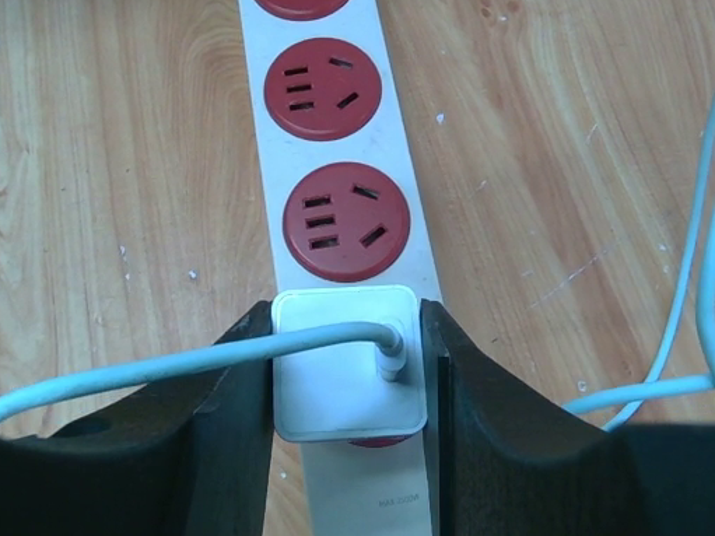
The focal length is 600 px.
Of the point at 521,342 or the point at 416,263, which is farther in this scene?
the point at 521,342

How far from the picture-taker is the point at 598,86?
219 millimetres

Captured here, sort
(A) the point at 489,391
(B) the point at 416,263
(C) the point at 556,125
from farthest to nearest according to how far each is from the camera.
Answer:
(C) the point at 556,125 → (B) the point at 416,263 → (A) the point at 489,391

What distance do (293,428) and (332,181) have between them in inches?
3.05

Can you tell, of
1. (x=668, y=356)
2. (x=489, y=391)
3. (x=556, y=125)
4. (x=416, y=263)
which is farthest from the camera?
(x=556, y=125)

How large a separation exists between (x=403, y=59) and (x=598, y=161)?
0.081 m

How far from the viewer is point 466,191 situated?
8.20 inches

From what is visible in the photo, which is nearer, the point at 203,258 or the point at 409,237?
the point at 409,237

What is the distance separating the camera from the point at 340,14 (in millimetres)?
192

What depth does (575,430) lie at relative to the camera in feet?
0.243

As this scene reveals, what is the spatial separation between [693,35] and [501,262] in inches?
4.84

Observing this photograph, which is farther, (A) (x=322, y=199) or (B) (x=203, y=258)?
(B) (x=203, y=258)

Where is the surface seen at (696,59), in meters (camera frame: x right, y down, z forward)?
(0.130, -0.080, 0.221)

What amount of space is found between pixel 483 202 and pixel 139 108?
0.424 ft

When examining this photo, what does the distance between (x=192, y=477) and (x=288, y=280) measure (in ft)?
0.325

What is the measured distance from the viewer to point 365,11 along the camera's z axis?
193 mm

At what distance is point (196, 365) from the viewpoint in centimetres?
9.5

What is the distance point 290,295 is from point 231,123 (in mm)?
110

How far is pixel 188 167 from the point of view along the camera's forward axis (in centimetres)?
21.3

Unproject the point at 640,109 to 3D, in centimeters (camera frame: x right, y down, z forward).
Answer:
(10.5, -5.8, 21.6)

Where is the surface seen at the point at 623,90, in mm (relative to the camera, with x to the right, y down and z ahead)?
(100, -66, 218)

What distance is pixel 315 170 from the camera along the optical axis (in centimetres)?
17.6

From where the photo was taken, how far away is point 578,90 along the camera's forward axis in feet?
0.717
